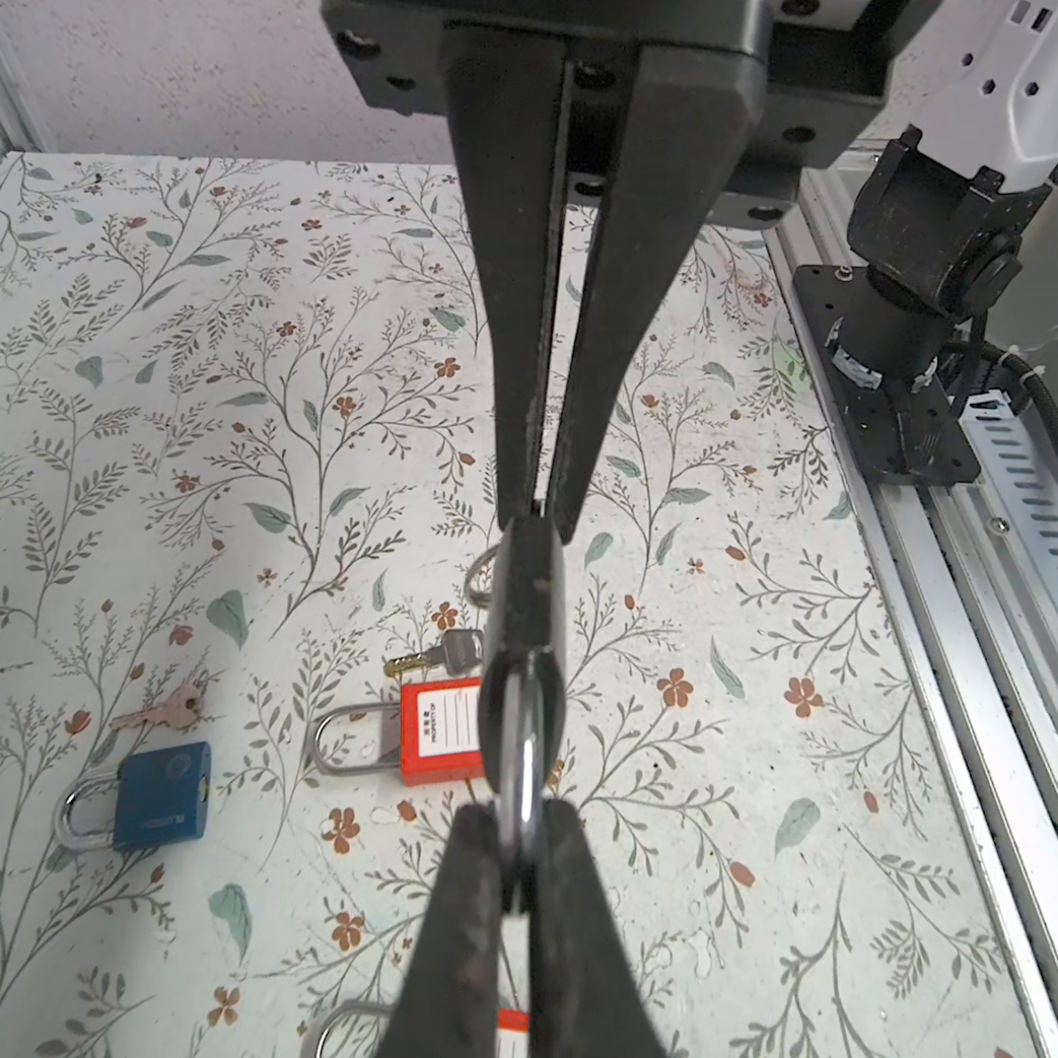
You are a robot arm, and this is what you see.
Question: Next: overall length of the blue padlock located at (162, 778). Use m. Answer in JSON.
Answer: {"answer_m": 0.07}

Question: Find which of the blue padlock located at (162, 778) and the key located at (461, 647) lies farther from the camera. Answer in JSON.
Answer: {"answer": "key"}

